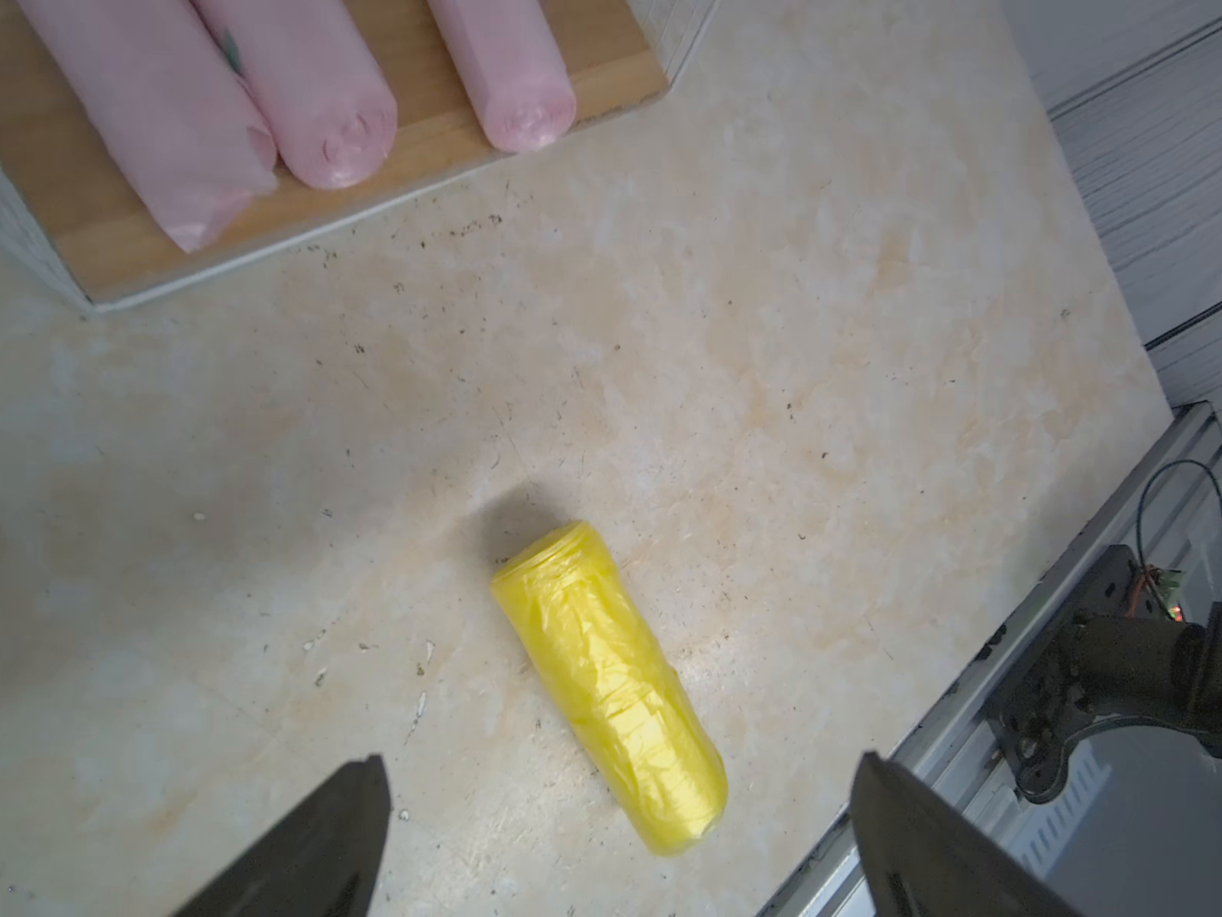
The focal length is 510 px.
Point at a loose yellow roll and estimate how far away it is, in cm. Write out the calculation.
Location: (604, 682)
Edges: (533, 542), (701, 839)
Size in the image = √((701 - 533)² + (839 - 542)²) = 341 px
Physical size ≈ 15.6 cm
Distance from the camera = focal length × physical size / size in the image = 510 × 15.6 / 341 = 23.3 cm
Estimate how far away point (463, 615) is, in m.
0.281
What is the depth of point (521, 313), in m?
0.311
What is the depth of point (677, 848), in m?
0.246
